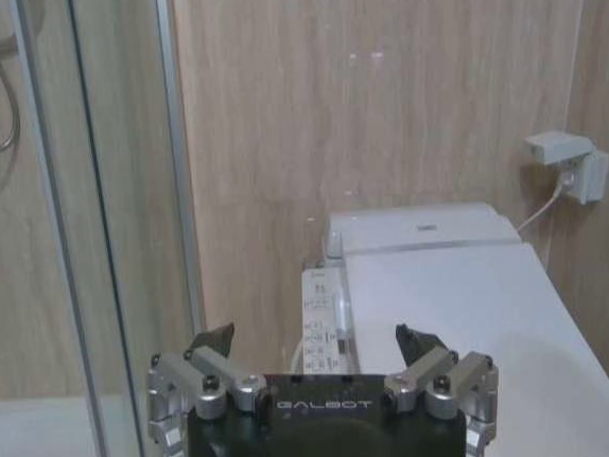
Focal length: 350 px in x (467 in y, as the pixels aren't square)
Which one is farther, camera-wise: the point at (338, 271) or the point at (13, 174)? Tell me briefly.
It would be the point at (13, 174).

Could you estimate how far the point at (305, 54) is from the camera? Tell me briefly.
92.4 centimetres.

Measure the straight-line distance from the point at (190, 294) to the point at (338, 271). Tell me briefly.
About 48.7 centimetres.

For the log: distance between the point at (562, 101) and the point at (13, 174)? Tell me briefly.
Approximately 154.5 centimetres.

Estimate the real-world distance between the point at (42, 308) and the point at (305, 54). Tell me briefly.
Roughly 96.7 centimetres.

Is the point at (190, 294) out past 220 centimetres from the camera?
no

